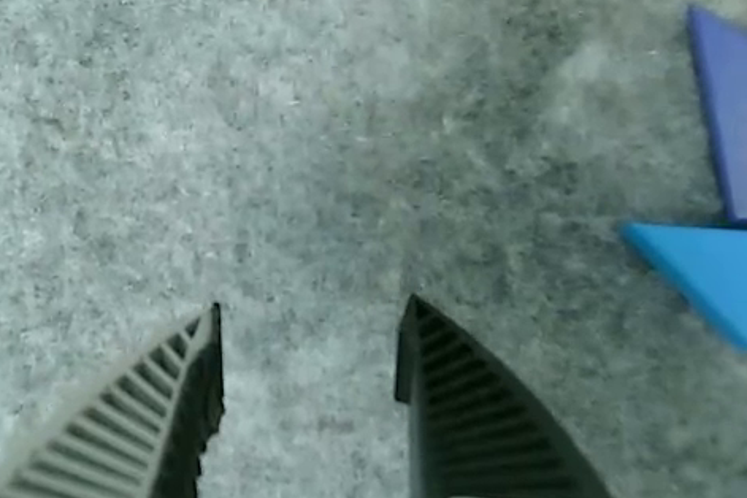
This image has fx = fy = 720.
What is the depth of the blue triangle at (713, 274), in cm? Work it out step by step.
Real size ≈ 1.7 cm
Endpoints: (711, 323), (716, 227)
Size in the image = √((716 − 711)² + (323 − 227)²) = 96 px
Distance from the camera = focal length × real size / size in the image = 720 × 1.7 / 96 = 12.8 cm
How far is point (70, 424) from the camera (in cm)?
9.5
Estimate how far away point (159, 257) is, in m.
0.153
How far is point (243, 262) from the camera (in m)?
0.151
